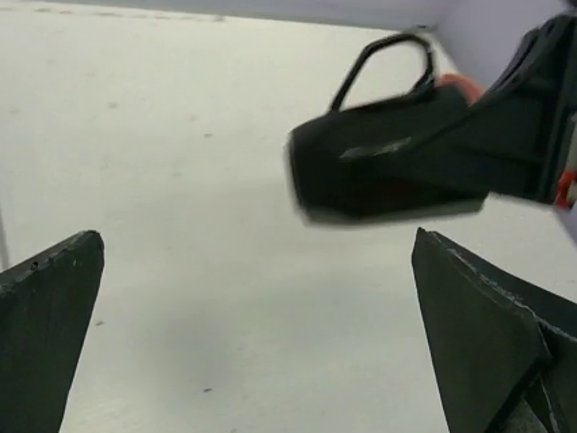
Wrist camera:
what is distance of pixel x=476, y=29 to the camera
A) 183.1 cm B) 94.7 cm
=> B)
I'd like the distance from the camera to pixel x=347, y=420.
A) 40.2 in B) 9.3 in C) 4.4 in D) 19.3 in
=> D)
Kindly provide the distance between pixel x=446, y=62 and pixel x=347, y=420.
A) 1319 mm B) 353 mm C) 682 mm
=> C)
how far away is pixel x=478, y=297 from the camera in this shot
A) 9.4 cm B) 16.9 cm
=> A)
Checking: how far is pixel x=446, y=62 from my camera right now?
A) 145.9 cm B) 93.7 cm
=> B)
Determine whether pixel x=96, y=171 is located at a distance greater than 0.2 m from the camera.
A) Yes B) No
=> A)
